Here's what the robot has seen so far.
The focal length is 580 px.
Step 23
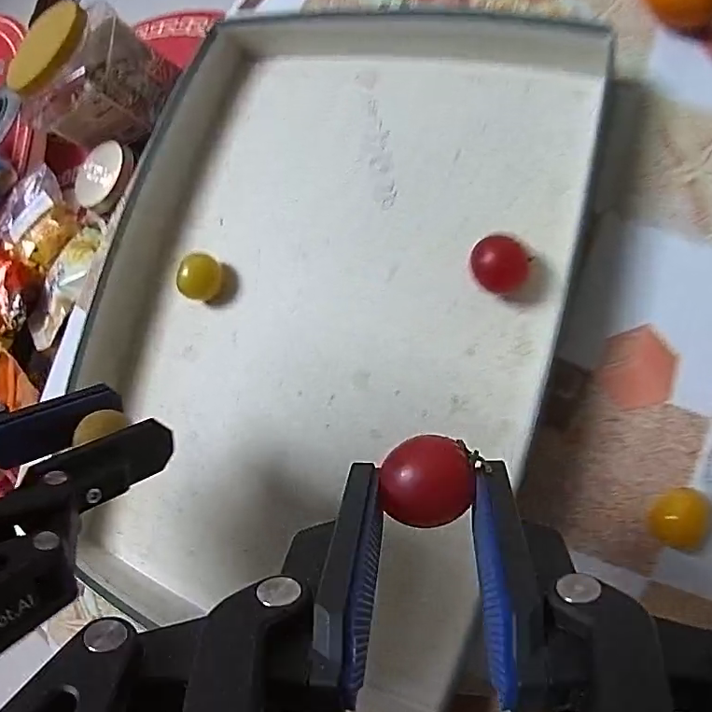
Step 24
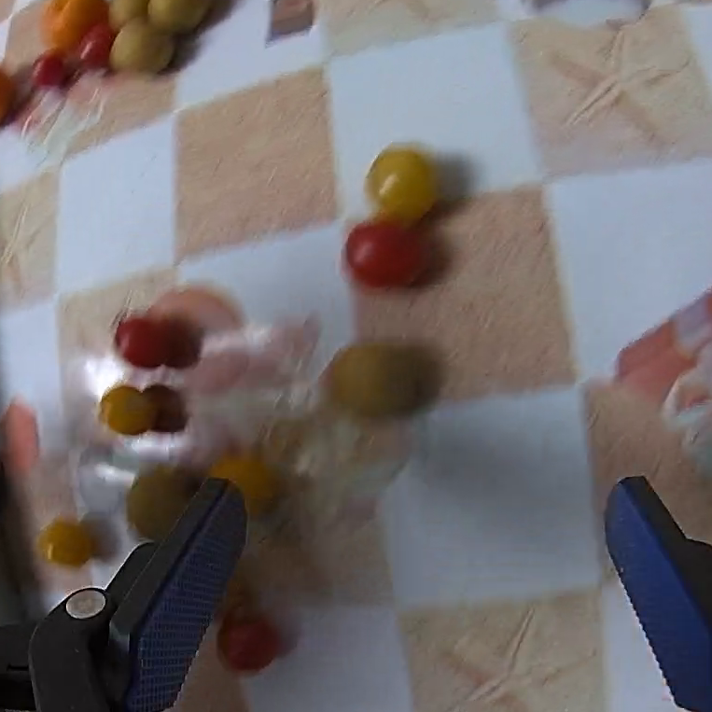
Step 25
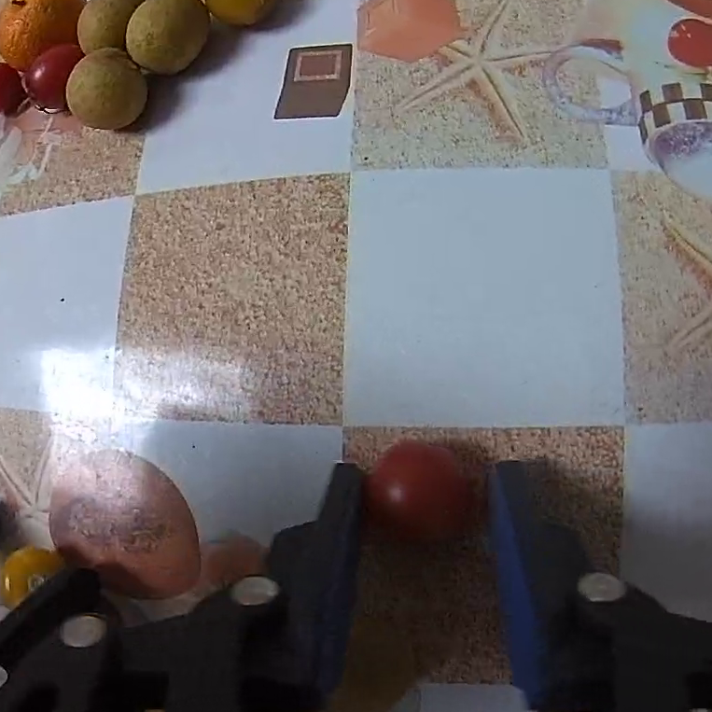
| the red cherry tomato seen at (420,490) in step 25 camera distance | 11.1 cm |
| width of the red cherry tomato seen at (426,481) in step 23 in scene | 2.0 cm |
